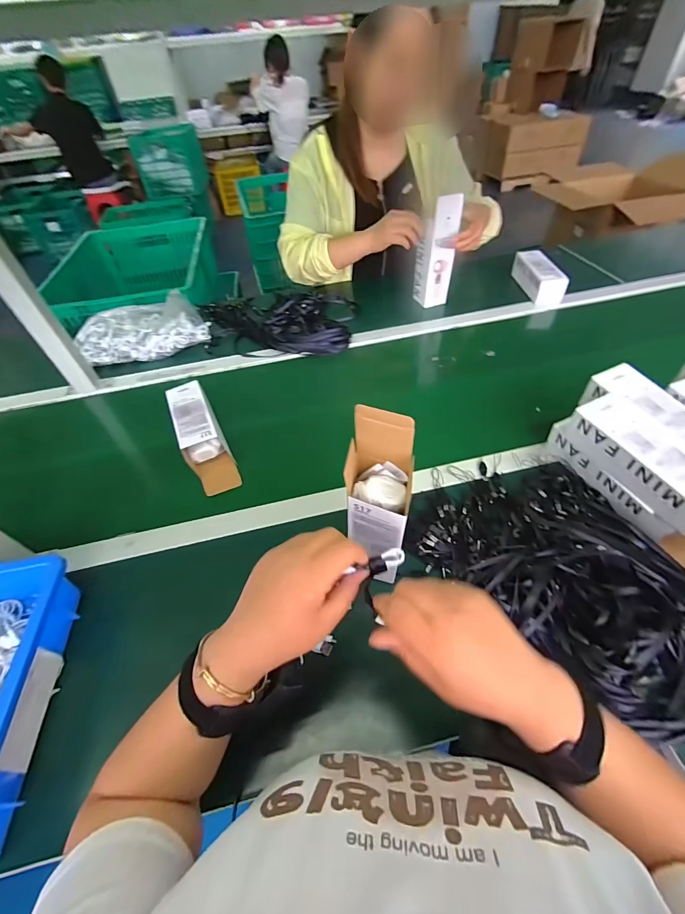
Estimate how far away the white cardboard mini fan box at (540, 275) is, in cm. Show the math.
Edge pixels: (515, 255), (561, 301)
True size ≈ 17.2 cm
Size in the image = √((561 - 515)² + (301 - 255)²) = 65 px
Focal length ≈ 360 px
Distance from the camera = focal length × true size / size in the image = 360 × 17.2 / 65 = 95.3 cm
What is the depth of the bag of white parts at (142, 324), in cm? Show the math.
Edge pixels: (79, 351), (200, 314)
True size ≈ 30.5 cm
Size in the image = √((200 - 79)² + (351 - 314)²) = 127 px
Distance from the camera = focal length × true size / size in the image = 360 × 30.5 / 127 = 86.5 cm
